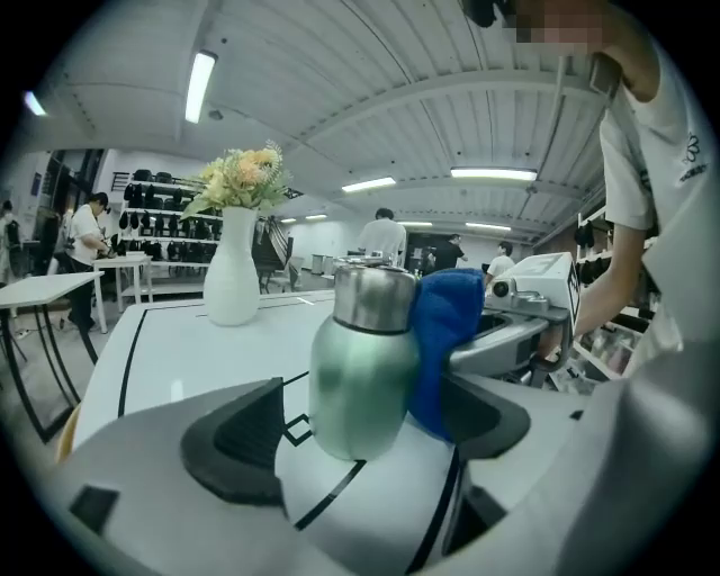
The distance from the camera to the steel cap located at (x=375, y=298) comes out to 3.4 in.
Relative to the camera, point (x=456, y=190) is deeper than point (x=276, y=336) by 102.8 in.
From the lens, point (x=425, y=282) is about 4.3 in away.
